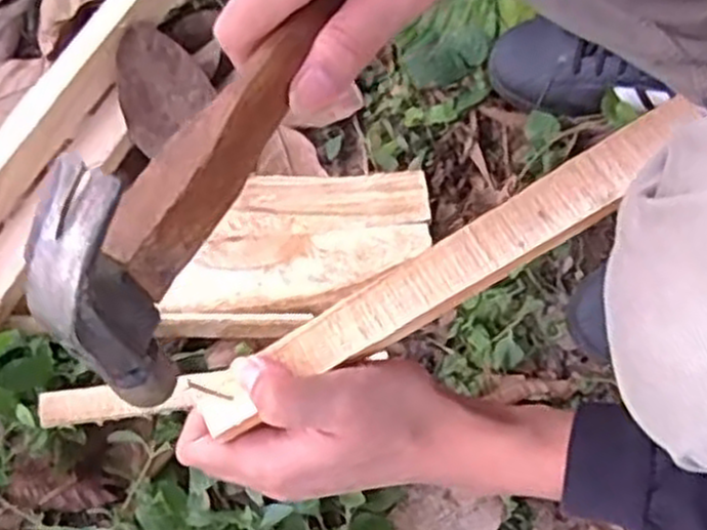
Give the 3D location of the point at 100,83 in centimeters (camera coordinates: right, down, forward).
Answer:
(-20.9, -15.0, 67.8)

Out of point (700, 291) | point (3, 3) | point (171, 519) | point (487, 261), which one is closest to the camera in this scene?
point (700, 291)

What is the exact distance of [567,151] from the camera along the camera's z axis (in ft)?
2.114

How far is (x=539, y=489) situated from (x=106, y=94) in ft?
1.619

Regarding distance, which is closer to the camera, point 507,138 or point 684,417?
point 684,417

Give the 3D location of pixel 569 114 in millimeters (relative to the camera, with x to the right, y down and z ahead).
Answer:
(168, -117, 645)

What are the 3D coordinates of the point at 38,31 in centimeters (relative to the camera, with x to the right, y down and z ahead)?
(-30.0, -22.2, 78.3)

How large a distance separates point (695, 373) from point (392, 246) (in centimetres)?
44.0

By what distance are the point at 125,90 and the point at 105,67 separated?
0.028 metres

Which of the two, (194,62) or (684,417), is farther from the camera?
(194,62)

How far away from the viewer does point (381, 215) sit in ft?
2.143

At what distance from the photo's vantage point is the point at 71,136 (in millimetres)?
672

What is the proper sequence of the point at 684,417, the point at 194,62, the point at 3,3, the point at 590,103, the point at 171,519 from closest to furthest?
the point at 684,417 → the point at 171,519 → the point at 590,103 → the point at 194,62 → the point at 3,3

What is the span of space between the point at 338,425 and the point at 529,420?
3.49 inches

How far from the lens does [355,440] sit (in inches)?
13.78

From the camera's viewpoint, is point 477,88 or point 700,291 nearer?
point 700,291

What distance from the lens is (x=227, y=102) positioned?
287 millimetres

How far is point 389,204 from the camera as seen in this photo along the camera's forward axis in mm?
662

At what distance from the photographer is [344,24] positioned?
299 mm

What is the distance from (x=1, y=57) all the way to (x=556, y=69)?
50.2cm

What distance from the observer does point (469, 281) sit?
1.180ft

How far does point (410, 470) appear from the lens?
1.214 feet

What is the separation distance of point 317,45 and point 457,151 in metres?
0.401
